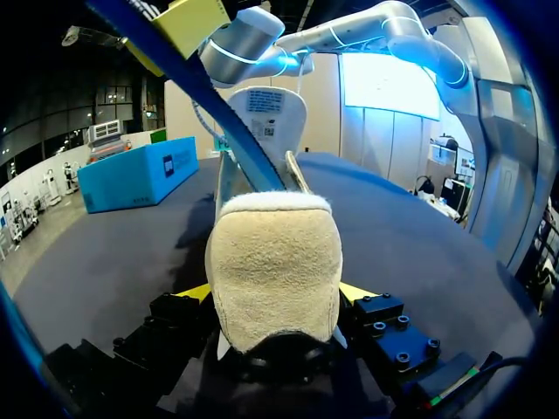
The camera is separated from the spot at (308, 99) by one thousand eight hundred twenty-six millimetres.
In this image, the depth of the spot at (185, 194) is roughly four hundred twenty-two millimetres.
Looking through the camera, the spot at (349, 264) is about one hundred ninety-four millimetres away.
Comparing how far the spot at (125, 212) and the spot at (279, 263) are from the camera, the nearer is the spot at (279, 263).
The spot at (300, 284) sits sixty-two millimetres from the camera.
The camera sees the spot at (165, 285) at a depth of one hundred sixty-three millimetres.
